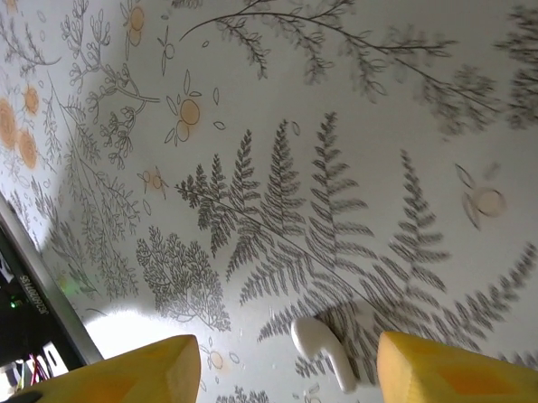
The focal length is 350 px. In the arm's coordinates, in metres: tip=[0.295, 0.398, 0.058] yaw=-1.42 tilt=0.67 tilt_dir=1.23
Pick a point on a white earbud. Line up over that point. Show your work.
White earbud: pixel (313, 337)
Spot straight below the gripper: (354, 299)
Error right in the image ~ -0.013 m
Error up in the image ~ -0.015 m
Image right, in the arm's axes = (cos(yaw), sin(yaw)) = (cos(-1.42), sin(-1.42)) = (0.150, -0.989)
Image up, in the arm's axes = (-sin(yaw), cos(yaw)) = (0.989, 0.150)
Move = error right * image right + error up * image up = -0.013 * (0.150, -0.989) + (-0.015) * (0.989, 0.150) = (-0.017, 0.011) m
Target = tip + move = (0.295, 0.398) + (-0.017, 0.011) = (0.278, 0.409) m
Distance to move = sqrt((-0.017)**2 + 0.011**2) = 0.02025 m
Lined up before the move (within 0.02 m)? 0.02025 >= 0.02, so no
